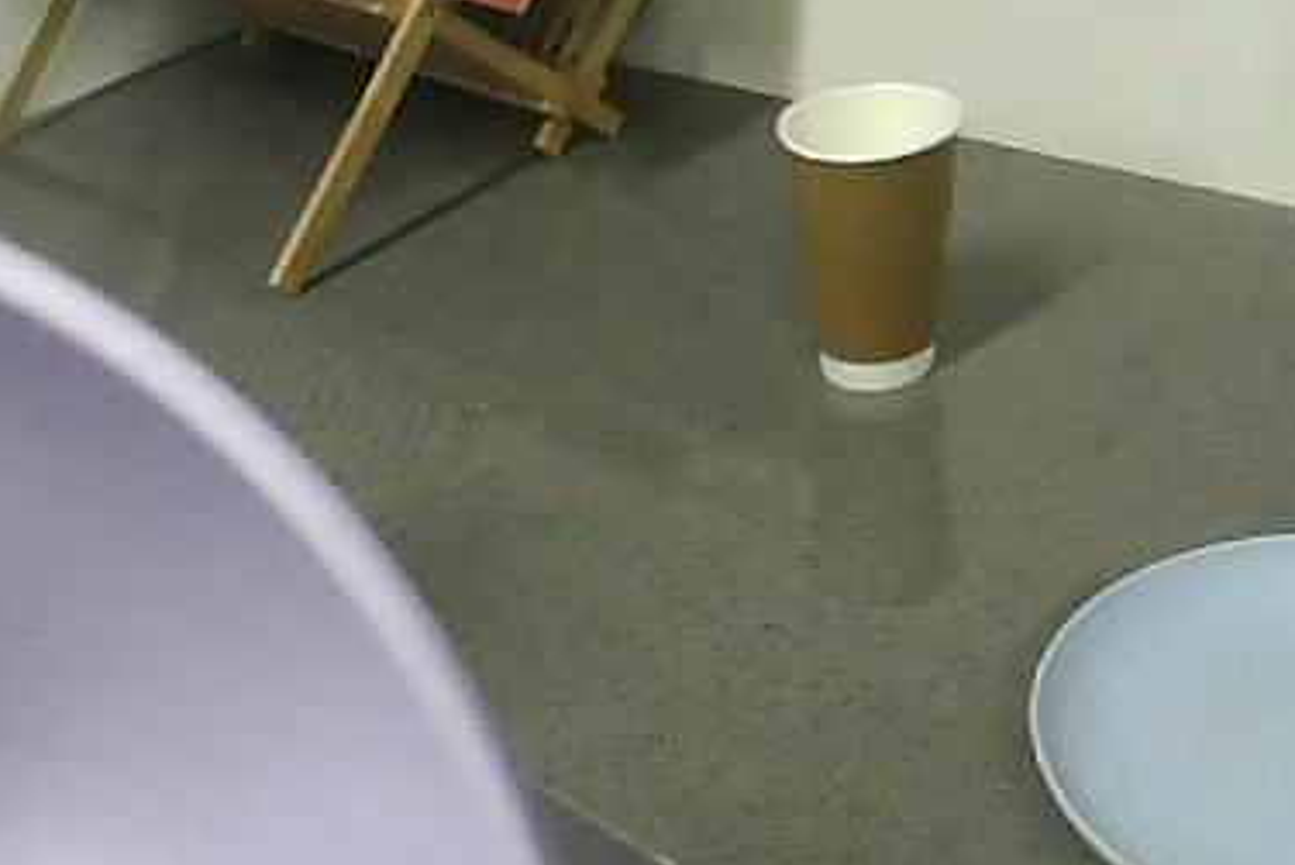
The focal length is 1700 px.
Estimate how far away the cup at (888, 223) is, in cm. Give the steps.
Real size ≈ 14.4 cm
Edges: (863, 87), (917, 375)
Size in the image = √((917 - 863)² + (375 - 87)²) = 293 px
Distance = focal length · real size / size in the image = 1700 · 14.4 / 293 = 83.5 cm
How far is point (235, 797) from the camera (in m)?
0.152
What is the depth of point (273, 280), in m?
1.052
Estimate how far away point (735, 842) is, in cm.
63.4
